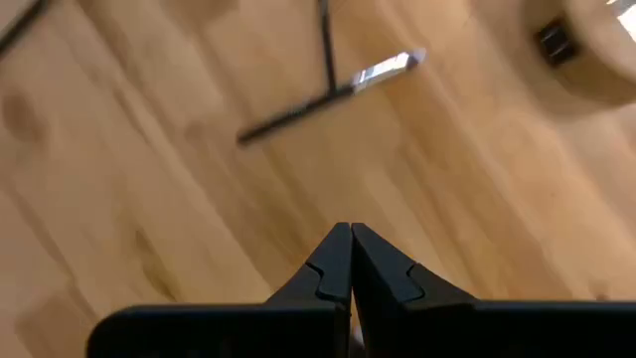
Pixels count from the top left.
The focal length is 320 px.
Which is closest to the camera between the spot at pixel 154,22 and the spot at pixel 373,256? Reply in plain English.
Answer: the spot at pixel 373,256
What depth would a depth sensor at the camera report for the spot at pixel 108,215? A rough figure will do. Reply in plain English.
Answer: The depth is 8 inches.
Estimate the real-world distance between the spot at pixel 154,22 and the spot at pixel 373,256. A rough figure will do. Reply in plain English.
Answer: My estimate is 8 inches.
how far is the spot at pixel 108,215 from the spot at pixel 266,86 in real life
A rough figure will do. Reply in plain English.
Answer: They're about 5 inches apart.
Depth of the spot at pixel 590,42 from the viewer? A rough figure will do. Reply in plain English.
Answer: The depth is 8 inches.
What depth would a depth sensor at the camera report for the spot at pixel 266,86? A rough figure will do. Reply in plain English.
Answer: About 8 inches from the camera.
